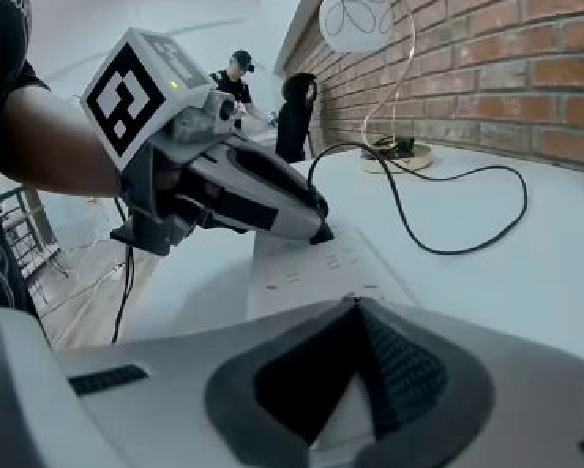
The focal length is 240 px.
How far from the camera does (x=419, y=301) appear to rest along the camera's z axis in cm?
15.0

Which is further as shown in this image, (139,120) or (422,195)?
(422,195)

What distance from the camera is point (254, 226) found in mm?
180

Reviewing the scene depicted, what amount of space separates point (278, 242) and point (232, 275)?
0.223ft

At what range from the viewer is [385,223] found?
25.4 centimetres

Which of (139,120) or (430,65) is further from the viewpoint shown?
(430,65)

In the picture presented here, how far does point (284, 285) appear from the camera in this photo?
0.162m

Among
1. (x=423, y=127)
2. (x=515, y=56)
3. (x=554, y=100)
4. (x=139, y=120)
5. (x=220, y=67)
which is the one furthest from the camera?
(x=220, y=67)

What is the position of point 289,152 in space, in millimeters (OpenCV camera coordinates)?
(-26, -466, 1349)

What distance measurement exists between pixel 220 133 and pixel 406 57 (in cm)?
63.5

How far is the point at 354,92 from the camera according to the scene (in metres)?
0.910

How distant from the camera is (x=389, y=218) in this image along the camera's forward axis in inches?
10.30

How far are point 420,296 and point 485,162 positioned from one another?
36.5 centimetres

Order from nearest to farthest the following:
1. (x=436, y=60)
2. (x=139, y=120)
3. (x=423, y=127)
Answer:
(x=139, y=120), (x=436, y=60), (x=423, y=127)

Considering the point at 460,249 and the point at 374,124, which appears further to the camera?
the point at 374,124

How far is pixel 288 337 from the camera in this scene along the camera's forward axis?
0.085m

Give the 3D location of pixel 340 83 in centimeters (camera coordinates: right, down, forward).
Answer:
(21.2, -75.2, 102.7)

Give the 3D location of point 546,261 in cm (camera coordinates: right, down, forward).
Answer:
(19.3, 3.4, 12.3)

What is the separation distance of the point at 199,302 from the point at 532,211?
0.349 meters

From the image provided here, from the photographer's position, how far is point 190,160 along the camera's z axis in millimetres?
153

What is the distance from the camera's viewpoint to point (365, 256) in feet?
0.525

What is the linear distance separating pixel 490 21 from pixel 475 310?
19.99 inches

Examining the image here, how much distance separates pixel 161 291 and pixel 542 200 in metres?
0.438
